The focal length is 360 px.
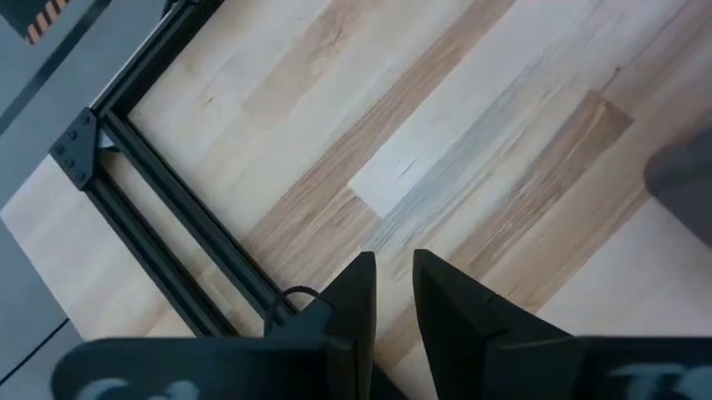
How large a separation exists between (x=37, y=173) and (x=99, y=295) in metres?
0.157

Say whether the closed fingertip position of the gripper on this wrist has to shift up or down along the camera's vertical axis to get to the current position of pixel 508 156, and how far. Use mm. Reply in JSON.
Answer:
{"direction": "up", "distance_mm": 57}

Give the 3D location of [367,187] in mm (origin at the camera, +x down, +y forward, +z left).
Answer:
(-14, 307, -7)

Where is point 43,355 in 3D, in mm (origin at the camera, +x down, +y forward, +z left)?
(269, 633, 559)

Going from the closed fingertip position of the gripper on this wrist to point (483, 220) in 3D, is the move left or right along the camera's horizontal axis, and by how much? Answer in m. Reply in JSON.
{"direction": "right", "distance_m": 0.087}

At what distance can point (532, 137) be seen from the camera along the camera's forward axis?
282 millimetres

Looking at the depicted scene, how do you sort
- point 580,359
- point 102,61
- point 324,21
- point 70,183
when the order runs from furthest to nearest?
point 102,61
point 70,183
point 324,21
point 580,359

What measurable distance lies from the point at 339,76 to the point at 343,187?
102 millimetres

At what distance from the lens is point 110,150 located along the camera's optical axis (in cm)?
35.8

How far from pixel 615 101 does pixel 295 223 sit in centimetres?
27.3

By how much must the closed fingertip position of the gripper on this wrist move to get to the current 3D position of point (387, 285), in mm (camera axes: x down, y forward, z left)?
(47, 184, -13)

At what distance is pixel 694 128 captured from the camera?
0.258 metres

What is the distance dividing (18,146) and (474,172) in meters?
2.112

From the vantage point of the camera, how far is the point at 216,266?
32.7 cm

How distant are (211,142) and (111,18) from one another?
170.8 cm

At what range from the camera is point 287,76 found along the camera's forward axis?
1.103 ft

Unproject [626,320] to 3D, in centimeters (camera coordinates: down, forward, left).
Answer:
(8.3, 25.3, -19.0)

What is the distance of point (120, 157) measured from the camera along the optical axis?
0.361 meters

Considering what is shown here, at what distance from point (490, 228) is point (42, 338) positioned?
0.811 meters

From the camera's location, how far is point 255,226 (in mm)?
326

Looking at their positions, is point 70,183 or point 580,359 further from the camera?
point 70,183

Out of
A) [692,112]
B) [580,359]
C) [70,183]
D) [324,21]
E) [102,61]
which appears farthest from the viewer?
[102,61]

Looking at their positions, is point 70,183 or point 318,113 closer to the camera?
point 318,113

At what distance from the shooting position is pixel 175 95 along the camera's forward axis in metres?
0.361

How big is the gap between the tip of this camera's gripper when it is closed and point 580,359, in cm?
7.4

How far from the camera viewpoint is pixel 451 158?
0.966 ft

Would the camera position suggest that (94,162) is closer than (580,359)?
No
